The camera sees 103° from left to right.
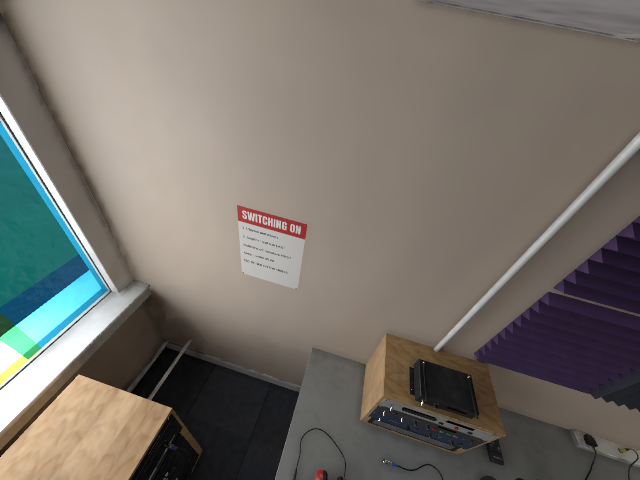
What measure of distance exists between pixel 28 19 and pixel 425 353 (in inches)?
76.28

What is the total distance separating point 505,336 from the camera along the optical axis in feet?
3.52

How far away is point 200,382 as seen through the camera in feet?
6.68

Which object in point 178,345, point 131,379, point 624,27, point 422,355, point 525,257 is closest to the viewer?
point 624,27

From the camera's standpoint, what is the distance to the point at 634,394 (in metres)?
1.11

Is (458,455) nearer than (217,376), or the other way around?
(458,455)

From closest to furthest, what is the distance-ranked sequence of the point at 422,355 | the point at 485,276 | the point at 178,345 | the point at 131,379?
the point at 485,276 → the point at 422,355 → the point at 131,379 → the point at 178,345

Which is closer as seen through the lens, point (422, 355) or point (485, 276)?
point (485, 276)

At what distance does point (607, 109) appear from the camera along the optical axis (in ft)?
1.92

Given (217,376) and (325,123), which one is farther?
(217,376)

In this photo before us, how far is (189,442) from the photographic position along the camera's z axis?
57.48 inches

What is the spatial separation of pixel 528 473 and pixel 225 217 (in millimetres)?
1941

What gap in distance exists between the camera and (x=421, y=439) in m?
1.28

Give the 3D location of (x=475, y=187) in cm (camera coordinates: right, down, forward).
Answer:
(46.8, -15.8, 76.1)

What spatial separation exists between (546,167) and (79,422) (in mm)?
1914

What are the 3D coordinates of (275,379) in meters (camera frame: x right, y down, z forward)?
(-0.361, 1.131, 2.052)

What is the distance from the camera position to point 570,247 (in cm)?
80.4

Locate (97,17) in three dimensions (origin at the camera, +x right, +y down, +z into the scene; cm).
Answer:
(-63.8, -63.8, 72.6)

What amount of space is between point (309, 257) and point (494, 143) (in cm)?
75.3

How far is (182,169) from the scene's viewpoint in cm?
98.7

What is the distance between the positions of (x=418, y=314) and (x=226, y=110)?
112.7 centimetres

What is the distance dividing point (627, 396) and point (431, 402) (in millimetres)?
910

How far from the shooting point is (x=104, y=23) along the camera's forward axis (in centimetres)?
73.1
